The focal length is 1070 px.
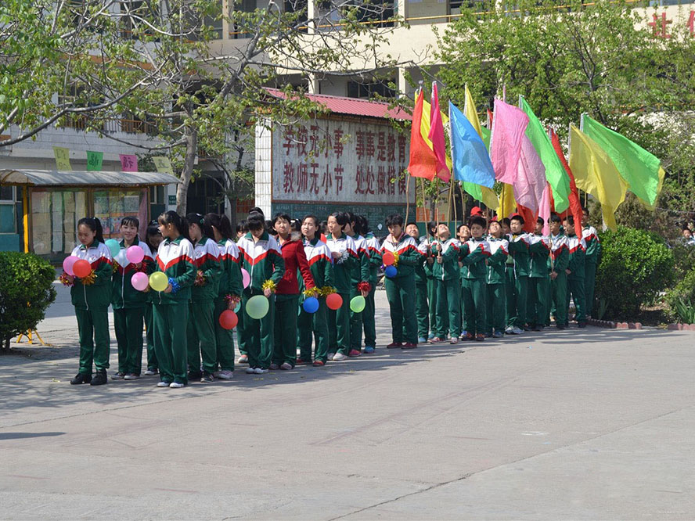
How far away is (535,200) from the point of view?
1577cm

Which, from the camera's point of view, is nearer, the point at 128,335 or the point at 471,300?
the point at 128,335

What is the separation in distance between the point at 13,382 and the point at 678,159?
1361 centimetres

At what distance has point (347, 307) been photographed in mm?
13312

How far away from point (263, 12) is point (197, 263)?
16.3 feet

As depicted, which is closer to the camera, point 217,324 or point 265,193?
point 217,324

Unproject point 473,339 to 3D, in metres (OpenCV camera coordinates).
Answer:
(1.79, 1.12, 15.26)

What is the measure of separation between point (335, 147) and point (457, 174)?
10.2m

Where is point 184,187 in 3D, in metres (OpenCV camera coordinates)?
(-2.40, -1.08, 15.71)

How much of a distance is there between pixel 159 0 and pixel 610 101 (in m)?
10.4

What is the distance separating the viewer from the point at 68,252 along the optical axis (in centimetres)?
2870

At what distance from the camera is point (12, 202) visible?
3070 cm

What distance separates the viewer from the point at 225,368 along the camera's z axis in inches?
454

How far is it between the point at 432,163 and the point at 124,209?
14302 millimetres

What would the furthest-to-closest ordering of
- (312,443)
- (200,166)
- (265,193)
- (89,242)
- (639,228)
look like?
(200,166) → (265,193) → (639,228) → (89,242) → (312,443)

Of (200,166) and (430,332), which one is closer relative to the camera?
(430,332)

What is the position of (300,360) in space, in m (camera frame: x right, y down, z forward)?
(-0.57, 1.21, 12.95)

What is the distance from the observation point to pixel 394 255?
14117 mm

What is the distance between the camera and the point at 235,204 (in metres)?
35.5

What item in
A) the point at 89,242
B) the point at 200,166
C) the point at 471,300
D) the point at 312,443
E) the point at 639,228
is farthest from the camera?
the point at 200,166

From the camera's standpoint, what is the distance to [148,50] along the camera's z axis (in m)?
16.9

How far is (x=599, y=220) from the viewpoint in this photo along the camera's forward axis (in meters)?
19.0

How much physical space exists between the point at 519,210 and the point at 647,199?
205cm
